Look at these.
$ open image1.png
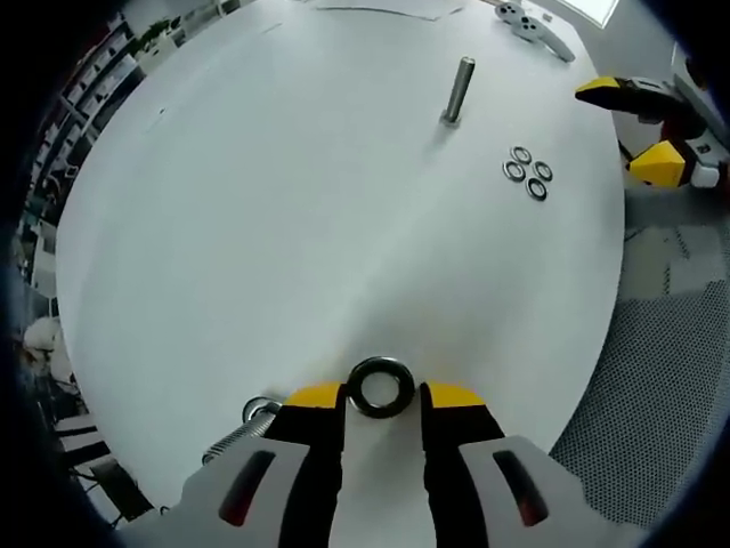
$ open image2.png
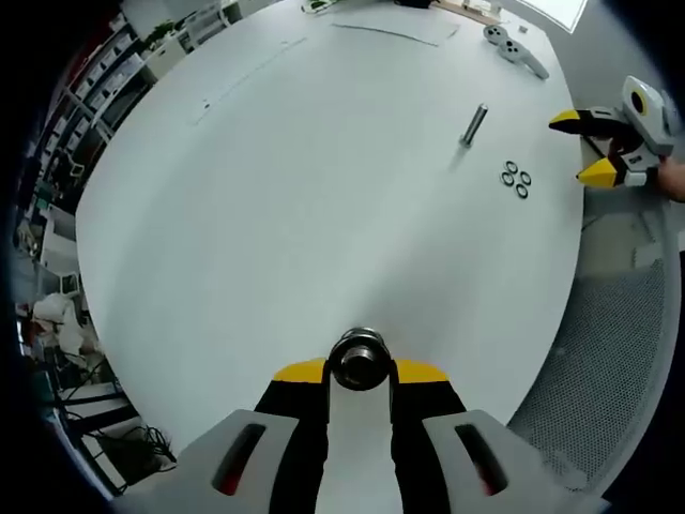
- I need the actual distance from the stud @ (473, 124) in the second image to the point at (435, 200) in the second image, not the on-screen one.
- About 3.8 inches
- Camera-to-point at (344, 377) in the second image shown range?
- About 4.7 inches
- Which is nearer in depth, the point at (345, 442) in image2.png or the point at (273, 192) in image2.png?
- The point at (345, 442) in image2.png
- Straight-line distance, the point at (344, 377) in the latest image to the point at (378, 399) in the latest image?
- About 3.1 inches
